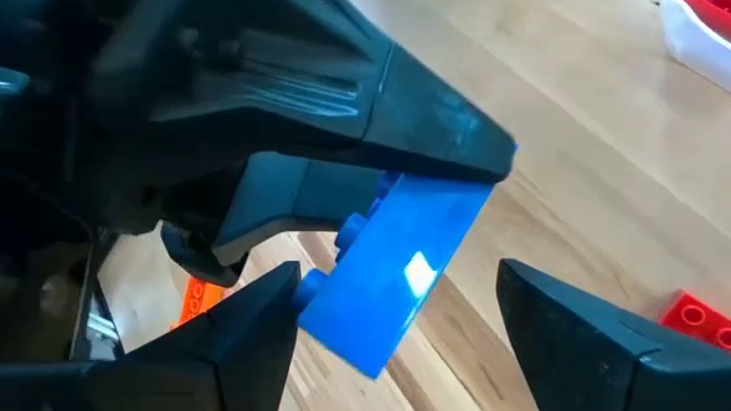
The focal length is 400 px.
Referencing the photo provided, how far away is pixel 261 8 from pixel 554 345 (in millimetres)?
88

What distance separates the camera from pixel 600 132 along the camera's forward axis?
9.59 inches

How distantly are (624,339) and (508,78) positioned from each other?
0.805 feet

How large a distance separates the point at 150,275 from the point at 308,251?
0.257 meters

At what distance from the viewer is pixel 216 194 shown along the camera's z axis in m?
0.130

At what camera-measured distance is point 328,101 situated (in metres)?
0.078

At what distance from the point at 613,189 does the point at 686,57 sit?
3.20 inches

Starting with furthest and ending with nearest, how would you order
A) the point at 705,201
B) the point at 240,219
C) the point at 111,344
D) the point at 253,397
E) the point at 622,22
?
1. the point at 111,344
2. the point at 622,22
3. the point at 705,201
4. the point at 240,219
5. the point at 253,397

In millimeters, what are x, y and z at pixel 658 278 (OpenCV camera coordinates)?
(164, 41, 223)

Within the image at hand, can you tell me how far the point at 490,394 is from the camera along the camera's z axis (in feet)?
0.871

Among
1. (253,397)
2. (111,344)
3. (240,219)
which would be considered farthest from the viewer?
(111,344)

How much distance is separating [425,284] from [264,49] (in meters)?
0.058

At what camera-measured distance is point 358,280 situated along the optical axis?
8.5 centimetres

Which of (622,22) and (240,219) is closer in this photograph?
(240,219)

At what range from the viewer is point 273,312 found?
3.29 inches

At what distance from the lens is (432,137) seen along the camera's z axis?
80mm

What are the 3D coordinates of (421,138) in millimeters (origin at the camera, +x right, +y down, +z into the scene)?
(11, -13, 80)

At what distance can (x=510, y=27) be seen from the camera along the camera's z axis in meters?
0.277

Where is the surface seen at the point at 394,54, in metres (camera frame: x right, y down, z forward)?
(0.006, -0.031, 0.083)

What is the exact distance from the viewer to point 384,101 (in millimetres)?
80

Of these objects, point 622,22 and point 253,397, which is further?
point 622,22

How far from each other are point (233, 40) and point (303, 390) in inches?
13.12

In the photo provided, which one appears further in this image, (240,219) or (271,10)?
(240,219)
